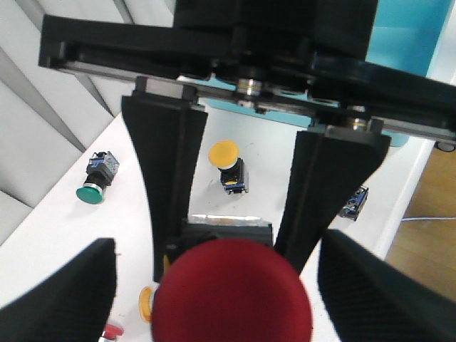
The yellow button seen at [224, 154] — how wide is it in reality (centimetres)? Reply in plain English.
Looks like 3.6 cm.

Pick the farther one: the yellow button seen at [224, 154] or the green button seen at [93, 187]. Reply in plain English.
The green button, it's more distant.

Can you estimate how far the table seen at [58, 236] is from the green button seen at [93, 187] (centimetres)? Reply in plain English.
9.0 cm

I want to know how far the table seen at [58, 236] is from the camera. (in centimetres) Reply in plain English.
It's roughly 50.4 cm from the lens.

